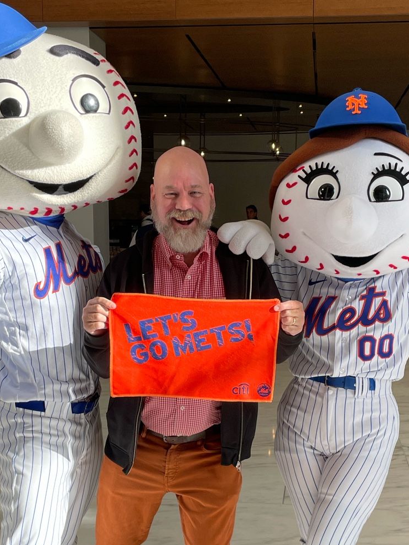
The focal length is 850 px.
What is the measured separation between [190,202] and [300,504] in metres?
1.01

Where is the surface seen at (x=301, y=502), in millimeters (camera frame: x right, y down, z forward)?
(305, 722, 2625)

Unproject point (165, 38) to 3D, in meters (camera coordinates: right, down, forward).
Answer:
(-0.42, -2.55, 9.62)

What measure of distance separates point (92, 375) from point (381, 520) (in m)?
2.23

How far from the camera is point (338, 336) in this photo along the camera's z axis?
2.55 m

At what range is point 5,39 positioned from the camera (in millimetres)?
2546

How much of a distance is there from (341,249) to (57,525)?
1.15m

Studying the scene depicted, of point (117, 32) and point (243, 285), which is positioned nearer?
point (243, 285)

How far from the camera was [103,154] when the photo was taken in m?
2.53

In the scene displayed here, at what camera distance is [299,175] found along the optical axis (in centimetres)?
261

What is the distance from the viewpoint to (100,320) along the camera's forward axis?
2.34m

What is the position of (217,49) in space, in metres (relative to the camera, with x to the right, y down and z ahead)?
(0.16, -2.64, 10.45)

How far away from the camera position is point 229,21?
28.4 ft

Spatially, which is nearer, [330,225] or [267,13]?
[330,225]

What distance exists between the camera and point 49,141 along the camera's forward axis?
2.38 m

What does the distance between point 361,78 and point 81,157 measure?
11.4m

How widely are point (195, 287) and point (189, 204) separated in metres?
0.25

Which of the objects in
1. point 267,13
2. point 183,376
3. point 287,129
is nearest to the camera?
point 183,376

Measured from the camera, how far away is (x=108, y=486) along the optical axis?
255 centimetres

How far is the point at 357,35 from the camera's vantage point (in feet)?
31.4

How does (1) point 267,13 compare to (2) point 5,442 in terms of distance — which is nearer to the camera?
(2) point 5,442

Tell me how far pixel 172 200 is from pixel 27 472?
0.89 metres

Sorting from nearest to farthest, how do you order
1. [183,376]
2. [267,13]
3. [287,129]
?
[183,376] → [267,13] → [287,129]
